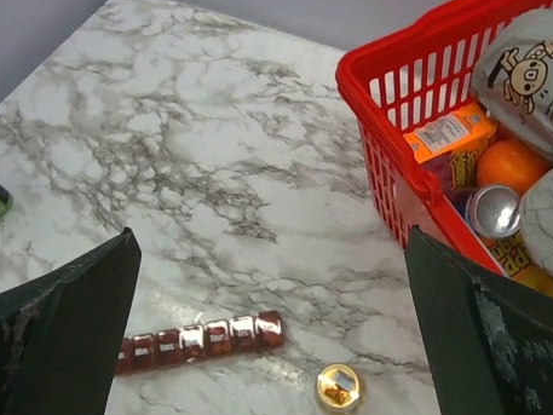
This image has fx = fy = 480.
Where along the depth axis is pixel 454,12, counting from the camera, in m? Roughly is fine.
Estimated at 0.42 m.

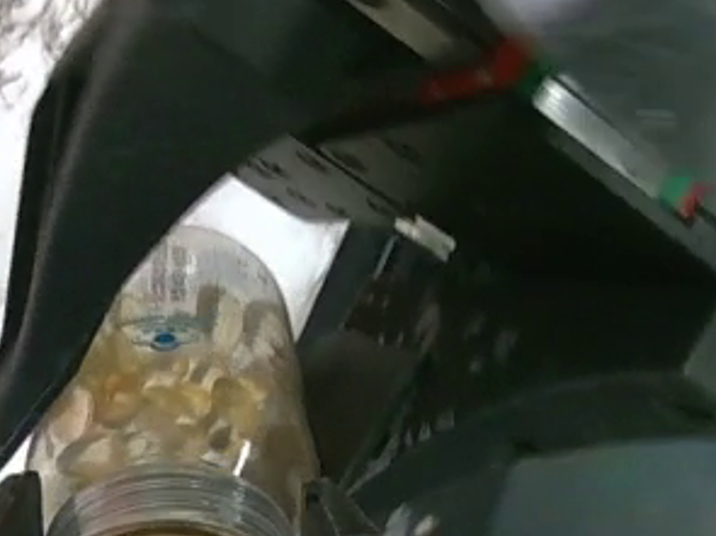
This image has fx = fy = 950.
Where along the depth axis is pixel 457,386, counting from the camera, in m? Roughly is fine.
Estimated at 0.16 m.

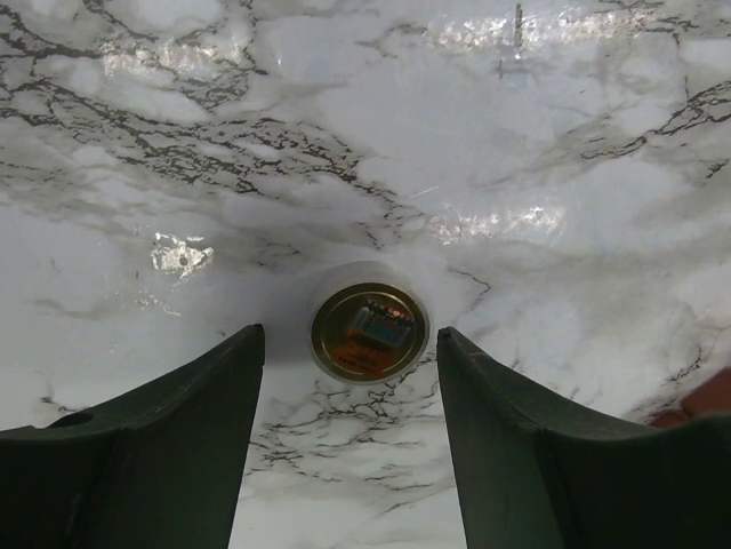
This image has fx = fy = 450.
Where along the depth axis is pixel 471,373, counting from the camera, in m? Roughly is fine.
Estimated at 0.10 m.

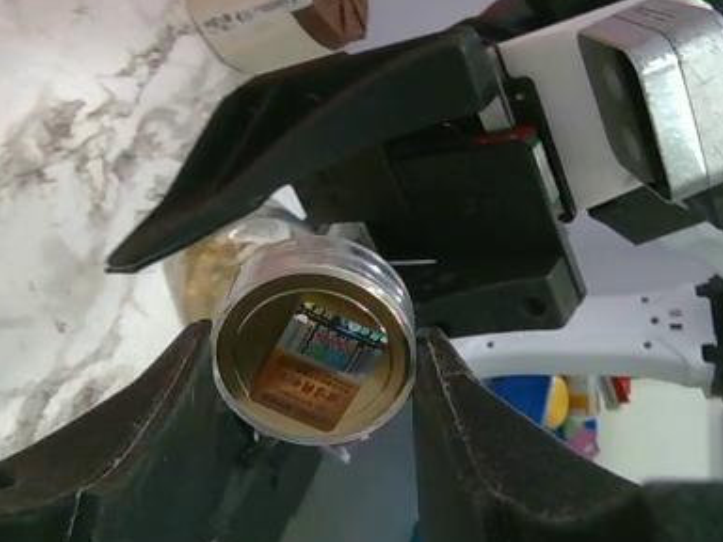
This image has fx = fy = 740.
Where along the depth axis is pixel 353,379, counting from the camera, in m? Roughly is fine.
Estimated at 0.14 m.

